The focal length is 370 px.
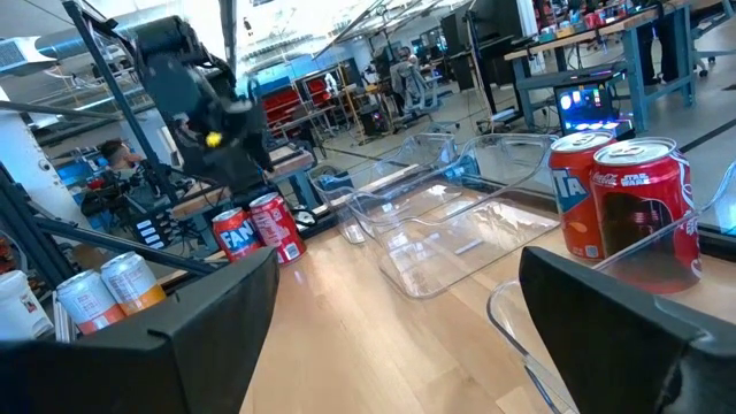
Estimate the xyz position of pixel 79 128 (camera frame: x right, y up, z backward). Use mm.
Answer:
(-3233, 897, -4145)

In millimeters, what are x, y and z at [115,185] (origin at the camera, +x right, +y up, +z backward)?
(-1943, 171, -2851)

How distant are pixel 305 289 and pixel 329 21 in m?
5.02

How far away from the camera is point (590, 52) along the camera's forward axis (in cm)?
342.5

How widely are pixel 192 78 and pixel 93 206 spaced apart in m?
2.99

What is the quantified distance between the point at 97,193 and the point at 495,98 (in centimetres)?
416.7

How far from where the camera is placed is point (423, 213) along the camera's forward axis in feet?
2.21

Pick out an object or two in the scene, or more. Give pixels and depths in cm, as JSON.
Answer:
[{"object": "lit monitor", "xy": [584, 104], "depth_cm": 304.3}]

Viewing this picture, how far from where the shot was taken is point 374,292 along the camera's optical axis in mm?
485

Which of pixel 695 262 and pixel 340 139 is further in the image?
pixel 340 139

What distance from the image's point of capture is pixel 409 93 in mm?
5051

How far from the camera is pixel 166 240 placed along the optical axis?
2.15 meters

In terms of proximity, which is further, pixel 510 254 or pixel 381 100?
pixel 381 100

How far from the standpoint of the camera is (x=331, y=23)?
487.2 cm

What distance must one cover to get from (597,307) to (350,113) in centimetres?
523.0

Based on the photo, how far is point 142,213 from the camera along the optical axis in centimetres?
227.8

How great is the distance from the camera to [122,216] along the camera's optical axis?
2.58m

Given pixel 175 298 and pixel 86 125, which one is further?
pixel 86 125
